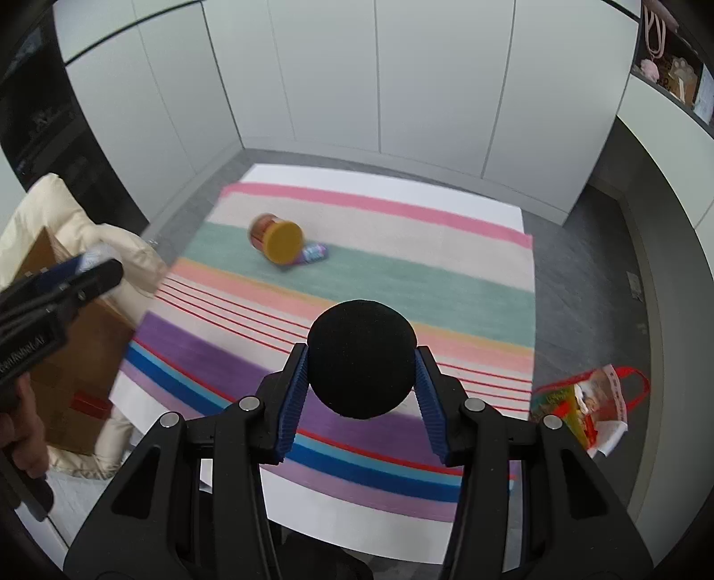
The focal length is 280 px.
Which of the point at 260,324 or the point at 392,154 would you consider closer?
the point at 260,324

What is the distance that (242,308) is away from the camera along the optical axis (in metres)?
0.344

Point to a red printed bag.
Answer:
(589, 402)

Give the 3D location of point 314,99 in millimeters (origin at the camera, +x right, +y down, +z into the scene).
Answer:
(-195, -820, 1029)

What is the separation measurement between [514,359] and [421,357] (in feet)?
0.811

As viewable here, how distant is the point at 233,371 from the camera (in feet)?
0.975

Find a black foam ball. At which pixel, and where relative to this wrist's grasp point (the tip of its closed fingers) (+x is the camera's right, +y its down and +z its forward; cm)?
(363,359), offset (0.1, -0.3, -1.5)

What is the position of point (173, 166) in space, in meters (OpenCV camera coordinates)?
(-0.930, -0.582, 1.067)

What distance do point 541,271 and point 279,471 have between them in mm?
1036

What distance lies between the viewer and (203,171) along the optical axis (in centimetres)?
126.5

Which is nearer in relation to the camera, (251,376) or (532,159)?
(251,376)

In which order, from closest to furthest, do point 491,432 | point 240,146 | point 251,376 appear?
point 491,432 → point 251,376 → point 240,146

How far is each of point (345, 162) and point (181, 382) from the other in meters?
1.225

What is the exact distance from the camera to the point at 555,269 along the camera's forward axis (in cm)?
87.3

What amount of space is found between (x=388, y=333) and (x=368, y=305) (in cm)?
1.6

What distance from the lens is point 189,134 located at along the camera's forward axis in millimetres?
1063

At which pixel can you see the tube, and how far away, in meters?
[316,253], 0.365 meters

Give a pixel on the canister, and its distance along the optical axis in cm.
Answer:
(277, 238), 33.0 cm

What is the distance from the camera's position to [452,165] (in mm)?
1049

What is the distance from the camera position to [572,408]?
368mm

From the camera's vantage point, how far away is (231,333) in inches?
12.81
